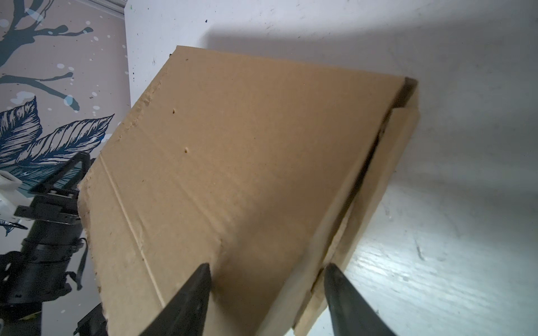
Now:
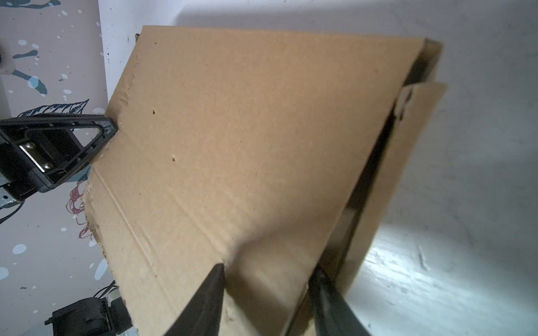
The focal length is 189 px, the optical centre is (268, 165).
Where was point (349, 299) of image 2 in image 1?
[359, 287]
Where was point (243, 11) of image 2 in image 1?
[263, 44]
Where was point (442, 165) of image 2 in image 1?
[432, 173]
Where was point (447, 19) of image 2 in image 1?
[431, 58]
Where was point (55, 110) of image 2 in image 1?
[86, 124]
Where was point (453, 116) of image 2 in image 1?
[439, 133]
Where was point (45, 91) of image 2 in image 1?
[78, 108]
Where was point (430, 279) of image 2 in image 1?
[427, 267]
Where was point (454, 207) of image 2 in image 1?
[443, 206]
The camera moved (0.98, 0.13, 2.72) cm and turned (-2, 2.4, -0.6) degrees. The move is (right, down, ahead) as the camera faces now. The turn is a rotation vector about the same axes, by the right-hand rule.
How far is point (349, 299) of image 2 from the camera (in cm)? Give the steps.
In image 1: (359, 287)
Lens distortion: small, but non-square pixels can throw off triangulation
Depth ≈ 13.7 cm
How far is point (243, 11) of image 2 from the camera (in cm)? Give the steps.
In image 1: (263, 44)
Lens distortion: small, but non-square pixels can throw off triangulation
Depth ≈ 17.0 cm
